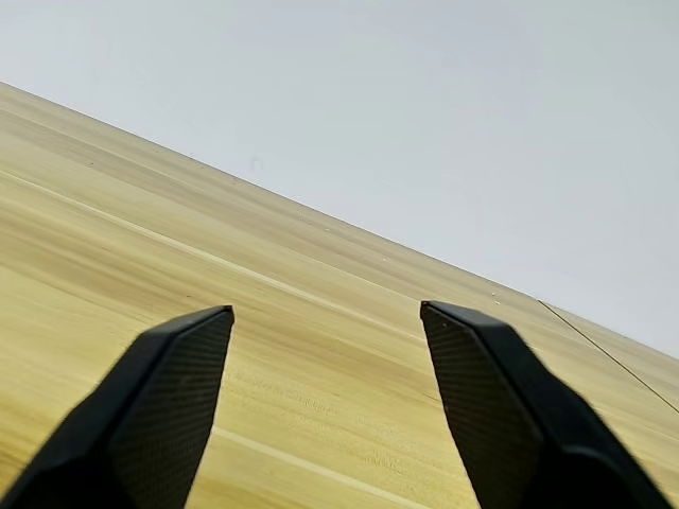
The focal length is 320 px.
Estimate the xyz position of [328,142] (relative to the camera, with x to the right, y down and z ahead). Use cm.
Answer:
(-1.7, -24.2, 58.7)

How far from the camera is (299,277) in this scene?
0.349 meters

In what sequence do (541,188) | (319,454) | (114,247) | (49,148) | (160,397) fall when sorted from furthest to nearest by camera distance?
(541,188)
(49,148)
(114,247)
(319,454)
(160,397)

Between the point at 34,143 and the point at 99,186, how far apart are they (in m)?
0.128

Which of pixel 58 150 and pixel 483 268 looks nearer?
pixel 58 150

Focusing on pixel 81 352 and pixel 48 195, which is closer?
pixel 81 352

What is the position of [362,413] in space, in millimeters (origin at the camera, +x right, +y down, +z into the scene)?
(16, 90, 210)

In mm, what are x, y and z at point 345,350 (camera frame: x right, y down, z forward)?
(6, 61, 262)

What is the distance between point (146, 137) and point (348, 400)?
638mm

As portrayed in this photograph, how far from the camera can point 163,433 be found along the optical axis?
0.210 feet

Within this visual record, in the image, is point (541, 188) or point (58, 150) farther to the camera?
point (541, 188)

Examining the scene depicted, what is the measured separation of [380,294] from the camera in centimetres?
39.2

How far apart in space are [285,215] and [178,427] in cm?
47.3

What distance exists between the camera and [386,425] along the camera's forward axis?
20.8 centimetres

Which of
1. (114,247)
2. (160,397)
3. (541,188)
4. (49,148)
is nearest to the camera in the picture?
(160,397)

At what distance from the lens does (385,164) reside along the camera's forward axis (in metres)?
0.588

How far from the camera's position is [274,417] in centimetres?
18.3

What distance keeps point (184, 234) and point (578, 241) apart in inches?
25.88

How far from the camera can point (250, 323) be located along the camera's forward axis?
0.813 ft

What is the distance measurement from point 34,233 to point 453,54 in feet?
1.931

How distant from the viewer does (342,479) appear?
6.46 inches

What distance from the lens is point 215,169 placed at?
611 millimetres

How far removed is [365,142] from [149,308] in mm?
477
